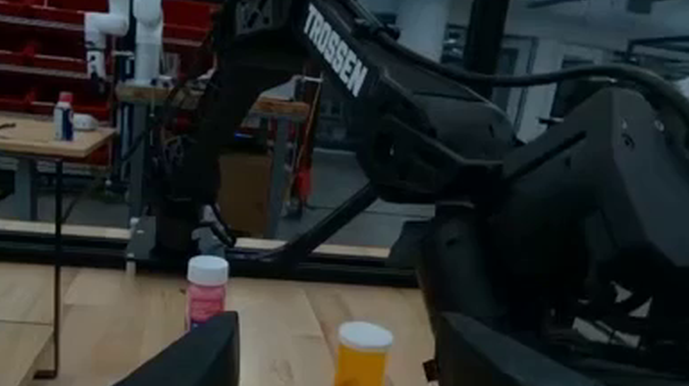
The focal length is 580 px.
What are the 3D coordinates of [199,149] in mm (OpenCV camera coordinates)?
(-162, -48, 639)

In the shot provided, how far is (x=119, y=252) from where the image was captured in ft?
2.410

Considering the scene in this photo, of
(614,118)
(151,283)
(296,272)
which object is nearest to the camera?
(614,118)

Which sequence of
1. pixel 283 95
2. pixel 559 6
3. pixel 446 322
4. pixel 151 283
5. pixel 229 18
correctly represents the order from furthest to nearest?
pixel 559 6 → pixel 283 95 → pixel 151 283 → pixel 229 18 → pixel 446 322

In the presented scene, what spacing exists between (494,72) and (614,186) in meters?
0.585

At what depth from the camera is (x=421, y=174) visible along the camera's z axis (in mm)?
282

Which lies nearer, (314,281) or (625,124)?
(625,124)

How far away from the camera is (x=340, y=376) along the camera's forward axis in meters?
0.469

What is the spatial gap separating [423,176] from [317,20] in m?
0.175

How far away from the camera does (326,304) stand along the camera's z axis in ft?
2.311

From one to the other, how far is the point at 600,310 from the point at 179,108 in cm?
54.1

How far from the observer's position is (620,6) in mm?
5010

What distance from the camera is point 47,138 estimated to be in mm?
2218

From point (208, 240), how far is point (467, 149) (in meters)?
0.519

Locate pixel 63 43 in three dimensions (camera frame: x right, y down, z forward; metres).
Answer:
(-1.625, -0.862, 3.288)

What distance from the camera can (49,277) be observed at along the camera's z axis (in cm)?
65.5

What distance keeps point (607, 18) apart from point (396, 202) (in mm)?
5340

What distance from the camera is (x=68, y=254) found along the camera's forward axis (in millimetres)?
708

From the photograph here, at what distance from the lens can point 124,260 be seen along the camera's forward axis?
724 mm

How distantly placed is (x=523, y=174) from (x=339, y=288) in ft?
1.751

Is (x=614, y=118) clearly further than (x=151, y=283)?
No

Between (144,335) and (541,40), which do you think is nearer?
(144,335)

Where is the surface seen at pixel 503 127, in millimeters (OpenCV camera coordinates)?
(84, -34, 322)
